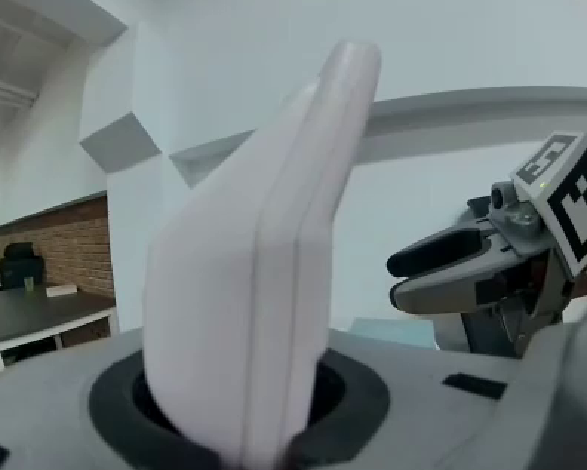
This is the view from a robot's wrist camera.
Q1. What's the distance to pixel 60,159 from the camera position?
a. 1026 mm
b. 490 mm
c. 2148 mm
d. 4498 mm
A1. a

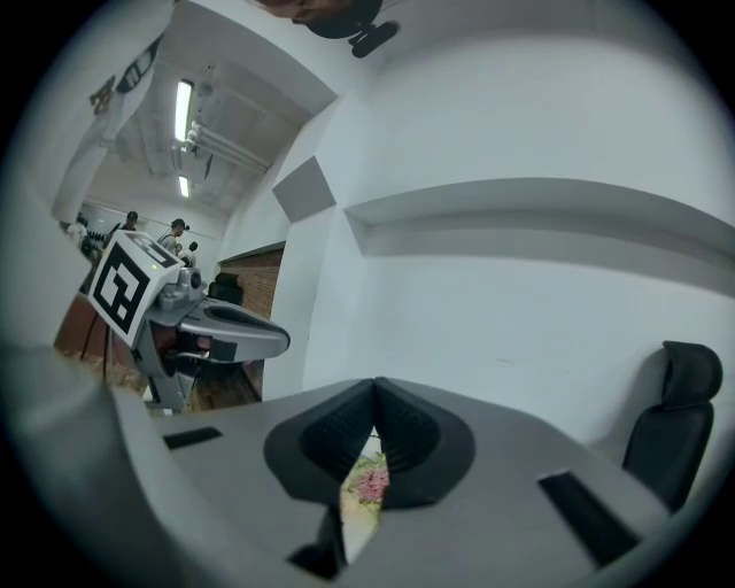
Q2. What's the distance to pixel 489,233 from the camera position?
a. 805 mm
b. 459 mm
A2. b

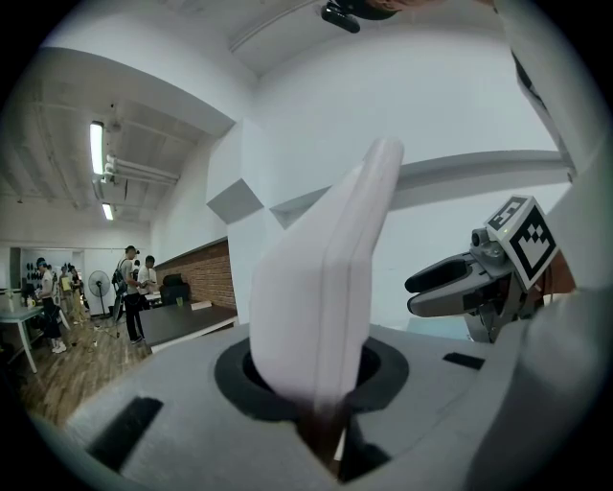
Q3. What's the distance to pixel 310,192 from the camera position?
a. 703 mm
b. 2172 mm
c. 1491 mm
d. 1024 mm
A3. a

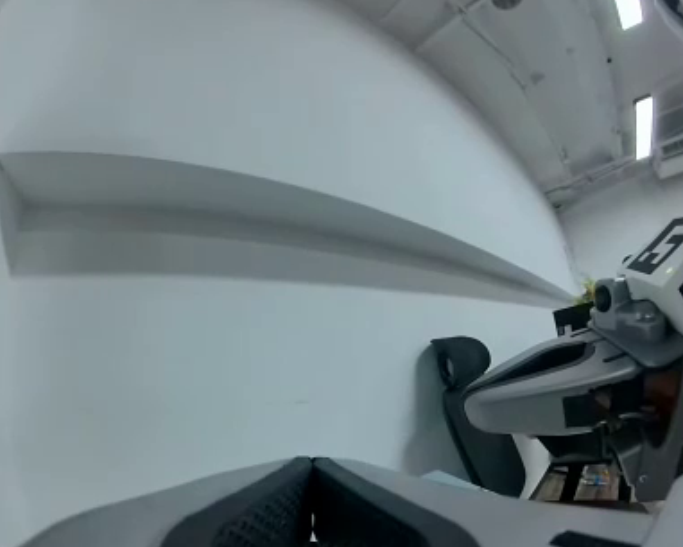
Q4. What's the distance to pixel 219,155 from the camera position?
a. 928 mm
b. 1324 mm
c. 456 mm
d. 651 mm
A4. c

